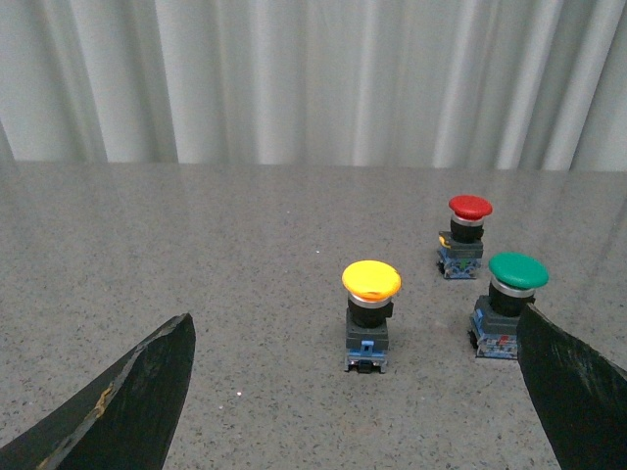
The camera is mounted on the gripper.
The yellow button at <371, 312>, the red-capped switch at <464, 236>: which is nearer to the fingertips? -> The yellow button.
What's the approach-axis offset to the green-capped switch at <507, 305> from the fingertips, in centimeters? -> Approximately 13.5 centimeters.
how far left-right is the green-capped switch at <507, 305> relative to the hand
Report lengths in centimeters. -> Right by 12.7 centimeters.
